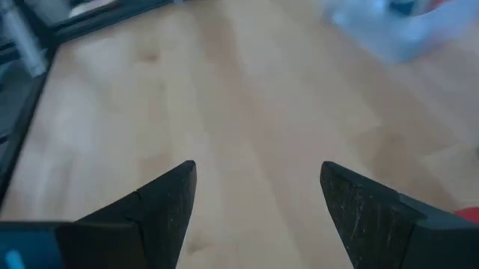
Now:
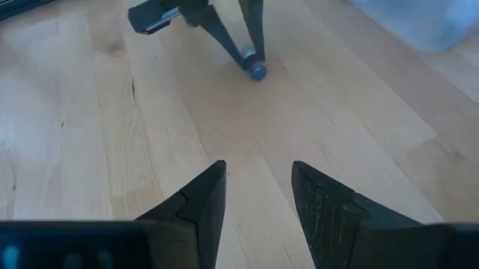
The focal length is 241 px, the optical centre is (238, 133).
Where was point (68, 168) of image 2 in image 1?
[110, 139]
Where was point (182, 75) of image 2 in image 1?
[197, 78]
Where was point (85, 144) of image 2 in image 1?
[123, 124]
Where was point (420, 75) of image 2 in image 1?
[382, 80]
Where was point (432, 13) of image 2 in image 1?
[389, 31]
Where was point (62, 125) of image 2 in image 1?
[109, 110]
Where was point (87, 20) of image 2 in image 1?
[134, 37]
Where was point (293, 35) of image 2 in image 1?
[286, 49]
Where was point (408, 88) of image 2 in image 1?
[369, 90]
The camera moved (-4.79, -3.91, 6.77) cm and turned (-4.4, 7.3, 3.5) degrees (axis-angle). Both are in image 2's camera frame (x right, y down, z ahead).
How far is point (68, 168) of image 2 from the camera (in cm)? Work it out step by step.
Match in image 1: (110, 139)
Lens distortion: small
With the camera's turn undone = (110, 139) rotated by (4.4, -7.3, -3.5) degrees = (68, 130)
Parallax in y = 130 - 168 = -38 px
Pixels from centre = 130 - 133 = -3 px
Depth = (focal length * move down - pixels from centre * move ahead) / parallax = (241 * (-3.91) - (-3) * 6.77) / (-38) = (-942.31 - (-20.31)) / (-38) = -922 / (-38) = 24.3 cm
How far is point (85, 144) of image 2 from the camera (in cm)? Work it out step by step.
Match in image 1: (123, 124)
Lens distortion: small
With the camera's turn undone = (123, 124) rotated by (4.4, -7.3, -3.5) degrees = (81, 113)
Parallax in y = 113 - 144 = -31 px
Pixels from centre = 113 - 133 = -20 px
Depth = (focal length * move down - pixels from centre * move ahead) / parallax = (241 * (-3.91) - (-20) * 6.77) / (-31) = (-942.31 - (-135.4)) / (-31) = -806.91 / (-31) = 26.0 cm
